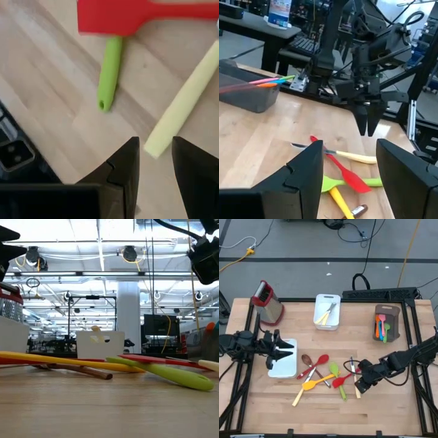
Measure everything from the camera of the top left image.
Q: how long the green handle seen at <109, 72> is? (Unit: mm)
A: 77 mm.
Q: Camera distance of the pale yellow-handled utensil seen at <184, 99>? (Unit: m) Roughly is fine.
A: 0.16 m.
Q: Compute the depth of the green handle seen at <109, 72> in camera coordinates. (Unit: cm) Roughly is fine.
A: 19 cm.
